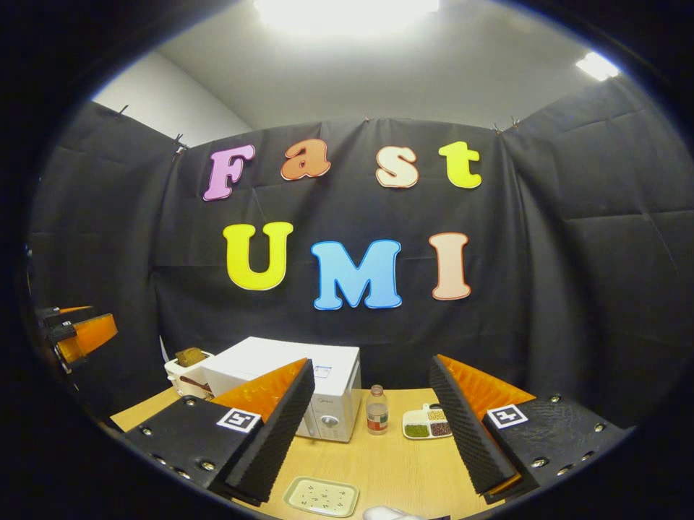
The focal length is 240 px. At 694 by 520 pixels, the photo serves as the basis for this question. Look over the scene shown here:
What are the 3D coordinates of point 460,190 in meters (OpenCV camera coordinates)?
(0.478, -0.345, 0.864)

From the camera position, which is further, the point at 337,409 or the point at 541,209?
the point at 541,209

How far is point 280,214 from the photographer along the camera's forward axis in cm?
92.3

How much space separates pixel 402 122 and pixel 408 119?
0.04 m

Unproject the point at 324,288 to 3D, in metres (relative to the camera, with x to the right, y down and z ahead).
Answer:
(-0.088, 0.127, 0.903)

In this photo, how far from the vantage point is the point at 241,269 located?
0.92m

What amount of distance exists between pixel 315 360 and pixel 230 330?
556mm

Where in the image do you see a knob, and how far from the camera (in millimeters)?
[330,420], 411 millimeters

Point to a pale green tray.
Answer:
[322, 496]

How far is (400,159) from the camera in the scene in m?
0.90

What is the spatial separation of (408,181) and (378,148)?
9.01 inches

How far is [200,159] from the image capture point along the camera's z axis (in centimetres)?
96.6

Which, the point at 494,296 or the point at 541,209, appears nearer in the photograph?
the point at 541,209

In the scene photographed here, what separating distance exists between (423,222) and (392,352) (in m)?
0.61

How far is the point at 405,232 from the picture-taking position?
2.894 feet

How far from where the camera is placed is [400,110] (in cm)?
164.9

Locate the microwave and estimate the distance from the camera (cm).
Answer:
(340,393), 42.2 cm

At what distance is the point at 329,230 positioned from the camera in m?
0.91

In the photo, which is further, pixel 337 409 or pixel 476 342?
pixel 476 342

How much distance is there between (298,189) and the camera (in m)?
0.93

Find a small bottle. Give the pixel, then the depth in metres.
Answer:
(377, 419), 0.467 metres
